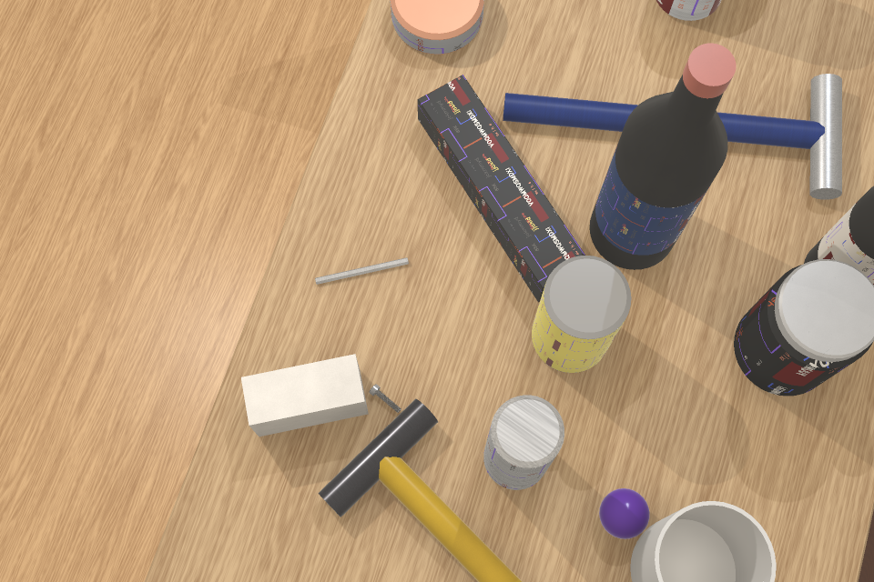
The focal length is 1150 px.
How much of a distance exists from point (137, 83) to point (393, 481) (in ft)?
3.908

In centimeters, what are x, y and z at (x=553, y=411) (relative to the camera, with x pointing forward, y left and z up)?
(82.5, -8.4, -8.7)

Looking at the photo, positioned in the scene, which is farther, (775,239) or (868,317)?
(775,239)

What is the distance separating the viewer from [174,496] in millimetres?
1702

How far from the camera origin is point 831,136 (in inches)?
39.52

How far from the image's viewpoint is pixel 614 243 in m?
0.955

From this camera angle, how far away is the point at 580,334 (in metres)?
0.854

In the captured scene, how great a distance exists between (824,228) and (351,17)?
1.122m

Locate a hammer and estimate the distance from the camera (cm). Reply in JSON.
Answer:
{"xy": [737, 126], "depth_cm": 100.8}

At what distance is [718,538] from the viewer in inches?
36.44

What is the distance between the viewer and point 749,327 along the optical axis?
922mm

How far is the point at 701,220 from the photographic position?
1009 mm

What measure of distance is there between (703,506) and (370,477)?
0.261m

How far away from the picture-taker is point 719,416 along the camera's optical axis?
3.145ft

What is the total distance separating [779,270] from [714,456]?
17.6 centimetres

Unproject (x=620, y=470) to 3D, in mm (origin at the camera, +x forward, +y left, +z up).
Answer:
(945, -151, -148)

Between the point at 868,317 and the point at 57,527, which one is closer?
the point at 868,317

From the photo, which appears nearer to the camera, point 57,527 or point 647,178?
point 647,178
